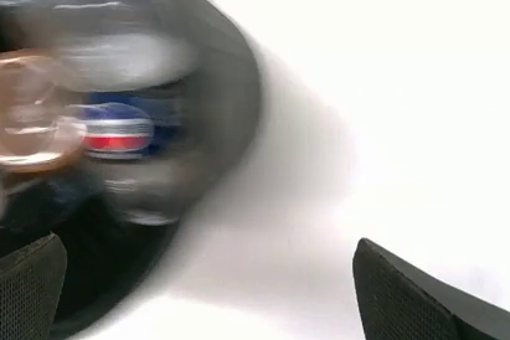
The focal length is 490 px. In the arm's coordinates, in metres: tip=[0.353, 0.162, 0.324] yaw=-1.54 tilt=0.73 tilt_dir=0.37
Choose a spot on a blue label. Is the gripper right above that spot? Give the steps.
Blue label: pixel (118, 129)
Spot straight below the gripper: (319, 142)
Offset right in the image ≈ -0.069 m
Offset up in the image ≈ 0.027 m
Image right, in the arm's axes = (cos(yaw), sin(yaw)) = (cos(-1.54), sin(-1.54)) = (0.031, -1.000)
Image up, in the arm's axes = (-sin(yaw), cos(yaw)) = (1.000, 0.031)
Move = offset right * image right + offset up * image up = -0.069 * (0.031, -1.000) + 0.027 * (1.000, 0.031) = (0.025, 0.070) m
Goal = tip + move = (0.353, 0.162) + (0.025, 0.070) = (0.378, 0.232) m
Length of the move = sqrt(0.025^2 + 0.070^2) = 0.074 m
Lined up (within 0.02 m)? 0.074 >= 0.02, so no
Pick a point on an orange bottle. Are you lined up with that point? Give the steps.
Orange bottle: pixel (19, 111)
Spot straight below the gripper: (319, 142)
Offset right in the image ≈ -0.141 m
Offset up in the image ≈ 0.033 m
Image right, in the arm's axes = (cos(yaw), sin(yaw)) = (cos(-1.54), sin(-1.54)) = (0.031, -1.000)
Image up, in the arm's axes = (-sin(yaw), cos(yaw)) = (1.000, 0.031)
Move = offset right * image right + offset up * image up = -0.141 * (0.031, -1.000) + 0.033 * (1.000, 0.031) = (0.029, 0.142) m
Goal = tip + move = (0.353, 0.162) + (0.029, 0.142) = (0.382, 0.304) m
Length of the move = sqrt(0.029^2 + 0.142^2) = 0.145 m
Lined up (within 0.02 m)? 0.145 >= 0.02, so no
